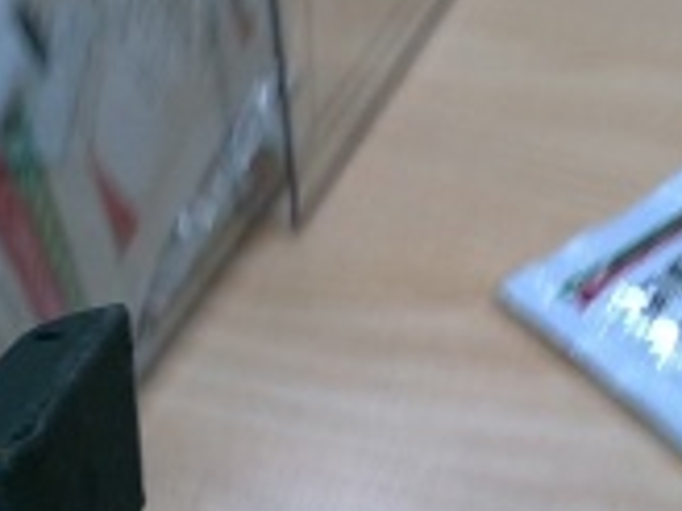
Not the pixel distance, the real one: how far is the surface at <401, 330> from the surface at <455, 375>? Tell me briefly.
Best guess: 1.7 cm.
Camera-to-single sachet near <675, 313> range? Tell me briefly.
Roughly 19.0 cm.
Tell me the distance between the camera and the surface at <467, 479>. Answer in a sentence.
I'd estimate 17.1 cm.
distance from camera to the surface at <455, 375>? Tell me briefly.
About 18.9 cm.
